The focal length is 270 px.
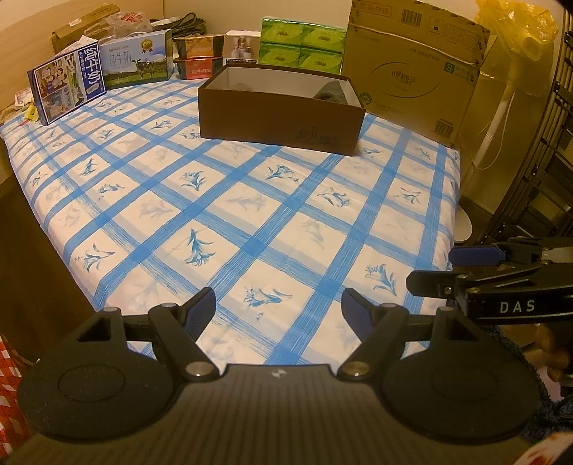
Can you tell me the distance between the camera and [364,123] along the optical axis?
0.684m

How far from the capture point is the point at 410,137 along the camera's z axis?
2.175 ft

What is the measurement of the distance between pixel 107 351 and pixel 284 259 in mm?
308

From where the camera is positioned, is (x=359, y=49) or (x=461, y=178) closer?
(x=359, y=49)

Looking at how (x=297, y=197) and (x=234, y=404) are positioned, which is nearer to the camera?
(x=234, y=404)

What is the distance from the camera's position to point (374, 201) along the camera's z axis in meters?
0.462

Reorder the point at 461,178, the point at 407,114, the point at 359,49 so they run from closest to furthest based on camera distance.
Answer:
1. the point at 359,49
2. the point at 407,114
3. the point at 461,178

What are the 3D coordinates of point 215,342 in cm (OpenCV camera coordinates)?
(-7.0, 12.8, 27.3)

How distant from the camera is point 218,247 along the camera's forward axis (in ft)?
1.192

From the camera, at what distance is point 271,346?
277 millimetres

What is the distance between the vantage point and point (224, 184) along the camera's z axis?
0.454 meters

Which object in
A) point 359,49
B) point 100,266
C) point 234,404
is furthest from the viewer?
point 359,49

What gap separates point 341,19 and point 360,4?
24.03 inches

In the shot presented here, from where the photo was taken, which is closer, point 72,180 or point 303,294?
point 303,294

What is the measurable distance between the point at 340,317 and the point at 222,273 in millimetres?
159

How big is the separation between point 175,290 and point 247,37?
2.658ft

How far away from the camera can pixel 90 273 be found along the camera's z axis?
30.6cm

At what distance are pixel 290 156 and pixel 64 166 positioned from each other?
522 mm

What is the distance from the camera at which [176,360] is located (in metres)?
0.063

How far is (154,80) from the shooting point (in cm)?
83.5

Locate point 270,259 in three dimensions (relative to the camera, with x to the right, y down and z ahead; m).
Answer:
(-0.011, 0.043, 0.359)

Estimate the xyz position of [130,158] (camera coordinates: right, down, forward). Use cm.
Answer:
(-30.9, -14.3, 48.6)

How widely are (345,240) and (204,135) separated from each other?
14.82 inches
